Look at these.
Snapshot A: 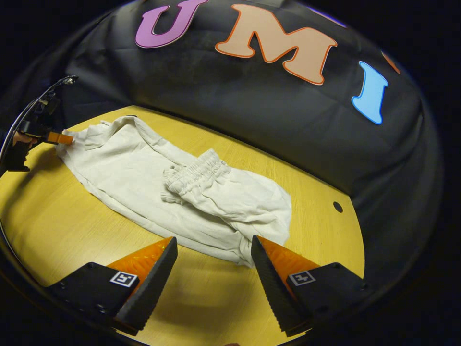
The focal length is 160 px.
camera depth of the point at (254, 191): 283 mm
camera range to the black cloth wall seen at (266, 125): 517 mm
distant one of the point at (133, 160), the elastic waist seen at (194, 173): The point at (133, 160)
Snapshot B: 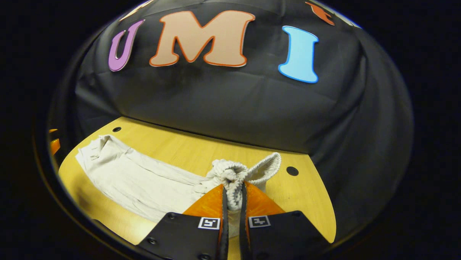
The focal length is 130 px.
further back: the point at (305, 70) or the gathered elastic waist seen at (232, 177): The point at (305, 70)
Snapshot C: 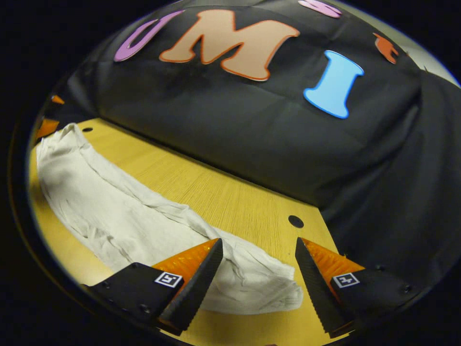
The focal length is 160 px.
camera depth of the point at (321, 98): 351 mm
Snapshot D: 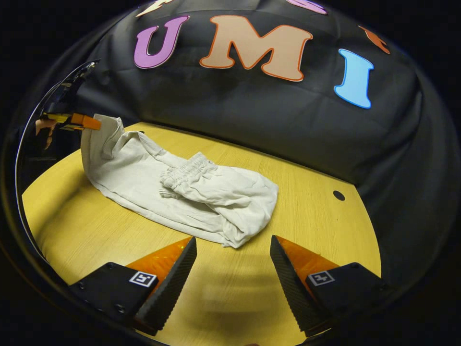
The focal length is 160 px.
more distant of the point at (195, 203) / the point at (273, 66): The point at (273, 66)
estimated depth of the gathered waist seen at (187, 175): 328 mm
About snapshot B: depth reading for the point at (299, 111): 507 mm
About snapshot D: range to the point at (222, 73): 463 mm
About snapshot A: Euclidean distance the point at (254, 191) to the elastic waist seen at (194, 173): 118 mm
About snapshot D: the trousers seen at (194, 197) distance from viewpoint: 287 mm
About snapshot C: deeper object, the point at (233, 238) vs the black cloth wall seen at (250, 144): The black cloth wall seen at (250, 144)
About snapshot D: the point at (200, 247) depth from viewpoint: 248 mm
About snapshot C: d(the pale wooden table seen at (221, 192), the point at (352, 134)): 480 mm
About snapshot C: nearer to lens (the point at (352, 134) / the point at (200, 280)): The point at (200, 280)
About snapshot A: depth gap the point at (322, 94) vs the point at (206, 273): 195 mm
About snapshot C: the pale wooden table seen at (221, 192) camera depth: 432 mm
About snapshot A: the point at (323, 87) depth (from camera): 370 mm
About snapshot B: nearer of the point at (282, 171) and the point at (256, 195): The point at (256, 195)
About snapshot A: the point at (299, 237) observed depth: 307 mm
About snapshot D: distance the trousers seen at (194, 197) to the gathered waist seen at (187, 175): 68 mm
